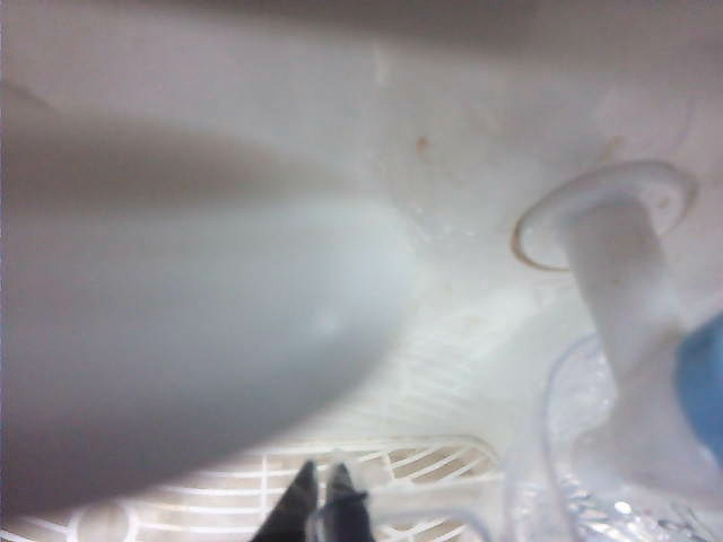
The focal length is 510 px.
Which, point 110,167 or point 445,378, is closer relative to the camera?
point 110,167

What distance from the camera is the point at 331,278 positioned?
0.11 metres

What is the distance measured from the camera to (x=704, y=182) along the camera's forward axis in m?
0.09

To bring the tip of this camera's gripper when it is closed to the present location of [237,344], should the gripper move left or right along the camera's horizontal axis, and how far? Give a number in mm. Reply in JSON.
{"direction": "left", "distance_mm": 26}

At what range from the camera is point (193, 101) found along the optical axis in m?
0.07

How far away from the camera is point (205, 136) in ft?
0.25

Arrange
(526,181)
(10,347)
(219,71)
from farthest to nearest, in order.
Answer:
(10,347) > (526,181) > (219,71)

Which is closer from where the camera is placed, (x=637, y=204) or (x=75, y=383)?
(x=637, y=204)

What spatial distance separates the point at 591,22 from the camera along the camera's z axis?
0.210ft

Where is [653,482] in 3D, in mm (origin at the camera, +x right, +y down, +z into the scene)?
(41, 31, 75)

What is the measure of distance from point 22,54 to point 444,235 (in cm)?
7.1

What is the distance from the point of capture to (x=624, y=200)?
92mm

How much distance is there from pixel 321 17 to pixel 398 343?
10.0 cm

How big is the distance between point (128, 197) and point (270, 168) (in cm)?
2.4

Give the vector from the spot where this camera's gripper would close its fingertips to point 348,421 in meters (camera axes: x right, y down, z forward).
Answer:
(0.000, 0.022, 0.109)

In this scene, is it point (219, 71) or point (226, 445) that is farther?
point (226, 445)

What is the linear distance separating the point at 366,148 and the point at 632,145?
0.04 metres

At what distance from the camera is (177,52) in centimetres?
6.5

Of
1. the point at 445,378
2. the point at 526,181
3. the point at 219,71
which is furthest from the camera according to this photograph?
the point at 445,378

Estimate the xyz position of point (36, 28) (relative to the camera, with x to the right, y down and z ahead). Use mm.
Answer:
(-40, -29, 61)

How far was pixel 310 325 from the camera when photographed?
13.2 cm

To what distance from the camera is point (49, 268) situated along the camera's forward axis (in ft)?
0.31

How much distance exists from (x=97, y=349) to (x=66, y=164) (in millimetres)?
61

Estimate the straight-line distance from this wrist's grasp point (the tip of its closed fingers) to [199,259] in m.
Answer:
0.05

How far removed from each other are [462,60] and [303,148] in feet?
0.09

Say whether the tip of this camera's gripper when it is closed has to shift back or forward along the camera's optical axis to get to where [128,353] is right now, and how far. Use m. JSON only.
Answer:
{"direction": "forward", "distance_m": 0.033}

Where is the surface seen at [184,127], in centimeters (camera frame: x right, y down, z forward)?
(-2.7, -2.1, 7.4)
